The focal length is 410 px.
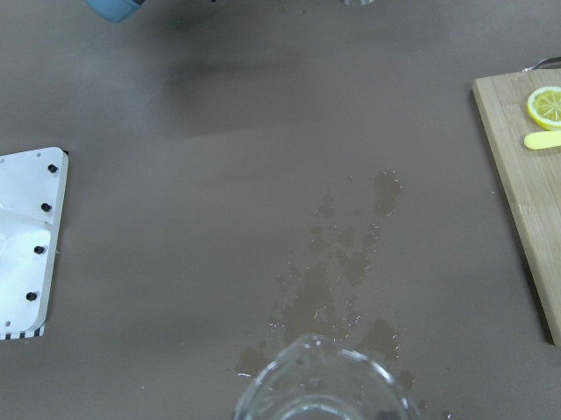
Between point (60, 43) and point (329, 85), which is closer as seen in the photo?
point (329, 85)

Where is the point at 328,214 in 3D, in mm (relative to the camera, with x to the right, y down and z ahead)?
(58, 7, 500)

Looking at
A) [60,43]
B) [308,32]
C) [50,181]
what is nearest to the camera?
[50,181]

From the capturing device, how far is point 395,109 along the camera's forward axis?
0.543m

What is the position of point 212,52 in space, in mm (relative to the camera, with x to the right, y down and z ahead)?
(-108, -246, 636)

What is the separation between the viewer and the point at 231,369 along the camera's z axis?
1.465ft

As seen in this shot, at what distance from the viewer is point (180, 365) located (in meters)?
0.457

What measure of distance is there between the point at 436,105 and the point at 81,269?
511 millimetres

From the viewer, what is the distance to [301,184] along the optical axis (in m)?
0.522

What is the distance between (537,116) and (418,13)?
0.242 meters

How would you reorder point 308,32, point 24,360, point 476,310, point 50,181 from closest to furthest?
point 476,310 → point 24,360 → point 50,181 → point 308,32

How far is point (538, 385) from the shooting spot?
0.396 meters

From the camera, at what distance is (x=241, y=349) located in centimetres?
45.3

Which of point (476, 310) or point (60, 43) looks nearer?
point (476, 310)

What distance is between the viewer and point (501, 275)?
17.36 inches

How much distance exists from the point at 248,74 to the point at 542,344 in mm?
502

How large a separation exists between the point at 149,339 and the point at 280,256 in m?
0.181

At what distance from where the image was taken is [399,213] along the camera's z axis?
19.14 inches

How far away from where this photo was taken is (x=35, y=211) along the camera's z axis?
0.545 metres

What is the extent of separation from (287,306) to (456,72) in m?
0.387

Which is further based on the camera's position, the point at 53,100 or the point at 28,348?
the point at 53,100

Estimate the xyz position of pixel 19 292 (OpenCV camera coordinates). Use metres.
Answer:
(-0.331, 0.106, 0.511)

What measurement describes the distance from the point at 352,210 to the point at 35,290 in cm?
40.9
